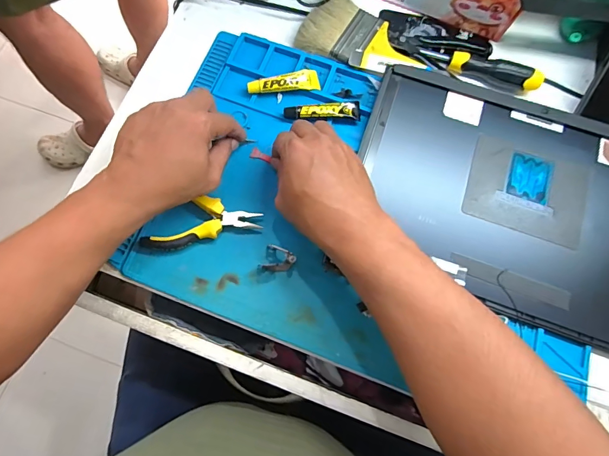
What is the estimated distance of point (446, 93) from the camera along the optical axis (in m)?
0.466

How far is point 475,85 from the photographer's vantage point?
476 millimetres

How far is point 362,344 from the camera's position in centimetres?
39.6

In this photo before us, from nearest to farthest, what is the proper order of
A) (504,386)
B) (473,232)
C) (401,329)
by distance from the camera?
(504,386) → (401,329) → (473,232)

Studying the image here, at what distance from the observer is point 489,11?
48.5 centimetres

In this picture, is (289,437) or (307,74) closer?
(289,437)

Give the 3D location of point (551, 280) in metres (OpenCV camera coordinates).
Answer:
(0.248, 0.051, 0.435)

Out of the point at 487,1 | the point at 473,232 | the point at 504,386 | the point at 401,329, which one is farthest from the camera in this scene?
the point at 487,1

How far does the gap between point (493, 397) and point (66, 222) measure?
33.4 centimetres

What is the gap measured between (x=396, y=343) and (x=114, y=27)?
1.328 m

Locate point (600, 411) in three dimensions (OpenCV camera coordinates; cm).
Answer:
(27.1, 16.8, 41.2)

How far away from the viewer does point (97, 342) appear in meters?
1.097

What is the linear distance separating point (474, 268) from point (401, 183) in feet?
0.365

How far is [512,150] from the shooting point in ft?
1.502

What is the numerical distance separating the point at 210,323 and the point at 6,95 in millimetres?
1345

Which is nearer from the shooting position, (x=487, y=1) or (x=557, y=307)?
(x=557, y=307)

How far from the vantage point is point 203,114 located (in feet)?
1.102

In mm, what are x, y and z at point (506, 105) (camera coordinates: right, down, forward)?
(228, -142, 469)

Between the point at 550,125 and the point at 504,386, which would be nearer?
the point at 504,386

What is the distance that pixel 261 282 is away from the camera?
0.398m

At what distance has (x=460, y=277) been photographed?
415mm

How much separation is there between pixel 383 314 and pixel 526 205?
23.2 centimetres

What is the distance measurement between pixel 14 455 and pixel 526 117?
1344 millimetres
